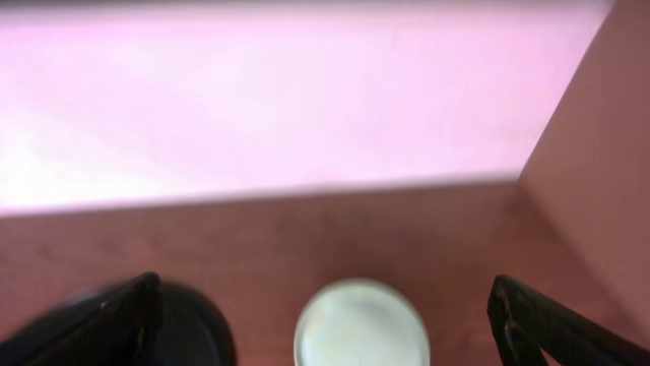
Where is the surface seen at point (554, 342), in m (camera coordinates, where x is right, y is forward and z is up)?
(0.049, 0.069, -0.034)

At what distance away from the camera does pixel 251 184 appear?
0.684 meters

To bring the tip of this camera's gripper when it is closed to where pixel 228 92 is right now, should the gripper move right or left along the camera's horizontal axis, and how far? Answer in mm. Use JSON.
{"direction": "left", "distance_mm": 152}

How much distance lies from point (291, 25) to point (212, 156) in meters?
0.284

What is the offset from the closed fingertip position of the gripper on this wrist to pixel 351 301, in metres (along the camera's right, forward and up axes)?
(0.046, 0.412, -0.149)

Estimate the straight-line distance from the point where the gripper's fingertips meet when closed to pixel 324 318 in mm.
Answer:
430

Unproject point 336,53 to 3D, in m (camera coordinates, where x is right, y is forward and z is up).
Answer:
(0.022, 0.503, 0.196)

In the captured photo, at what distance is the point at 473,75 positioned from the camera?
0.546m

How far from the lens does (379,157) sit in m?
0.658

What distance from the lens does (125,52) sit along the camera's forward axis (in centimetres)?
47.8

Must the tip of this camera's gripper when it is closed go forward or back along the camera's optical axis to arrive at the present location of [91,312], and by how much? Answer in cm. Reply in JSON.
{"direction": "back", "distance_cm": 2.6}

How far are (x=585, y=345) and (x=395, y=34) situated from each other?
0.499 meters

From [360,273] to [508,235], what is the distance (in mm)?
290

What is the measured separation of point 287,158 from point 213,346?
0.342 metres

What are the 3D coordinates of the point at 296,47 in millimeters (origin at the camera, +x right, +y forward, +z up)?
(-39, 491, 200)

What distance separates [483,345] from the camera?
0.470m

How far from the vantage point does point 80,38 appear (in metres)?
0.461

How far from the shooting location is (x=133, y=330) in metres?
0.082

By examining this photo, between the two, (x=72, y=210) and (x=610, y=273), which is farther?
(x=72, y=210)

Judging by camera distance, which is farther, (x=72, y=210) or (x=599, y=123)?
(x=72, y=210)

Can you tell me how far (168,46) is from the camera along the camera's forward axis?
477mm

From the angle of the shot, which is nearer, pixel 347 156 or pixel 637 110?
pixel 637 110

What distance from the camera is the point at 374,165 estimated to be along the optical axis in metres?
0.672

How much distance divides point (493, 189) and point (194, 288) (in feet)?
2.005

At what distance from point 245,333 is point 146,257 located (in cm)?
24.2
